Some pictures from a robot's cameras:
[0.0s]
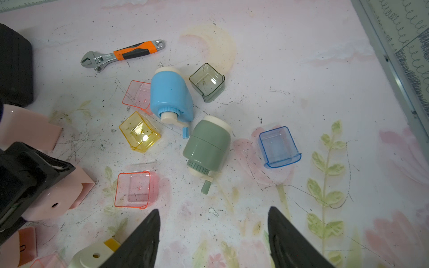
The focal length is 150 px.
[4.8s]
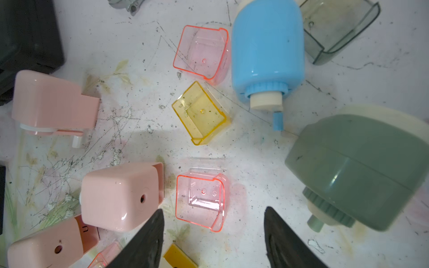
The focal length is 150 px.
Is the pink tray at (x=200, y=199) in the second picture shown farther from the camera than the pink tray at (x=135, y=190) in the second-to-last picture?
No.

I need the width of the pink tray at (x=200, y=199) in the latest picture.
~0.073 m.

